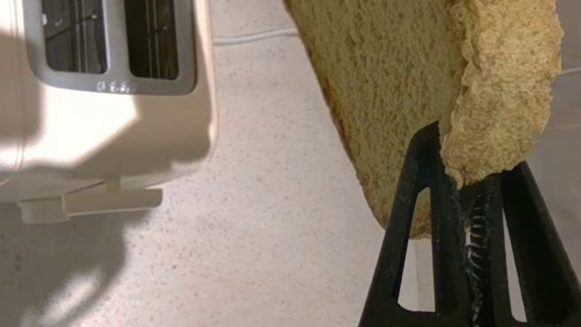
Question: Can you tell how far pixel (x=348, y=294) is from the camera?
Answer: 65.4 cm

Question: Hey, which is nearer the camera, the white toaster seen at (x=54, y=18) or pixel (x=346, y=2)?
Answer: Pixel (x=346, y=2)

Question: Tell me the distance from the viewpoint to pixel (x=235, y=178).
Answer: 57.3 cm

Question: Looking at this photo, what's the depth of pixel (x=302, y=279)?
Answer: 61.2 cm

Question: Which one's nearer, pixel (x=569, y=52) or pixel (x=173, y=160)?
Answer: Pixel (x=173, y=160)

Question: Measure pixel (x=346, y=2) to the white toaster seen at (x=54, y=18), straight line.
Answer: 21.3 cm

